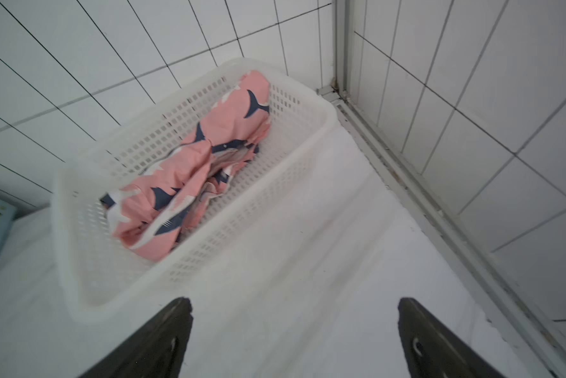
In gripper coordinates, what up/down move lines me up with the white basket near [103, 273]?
Down 10.4 cm

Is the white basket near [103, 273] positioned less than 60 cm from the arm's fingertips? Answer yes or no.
Yes

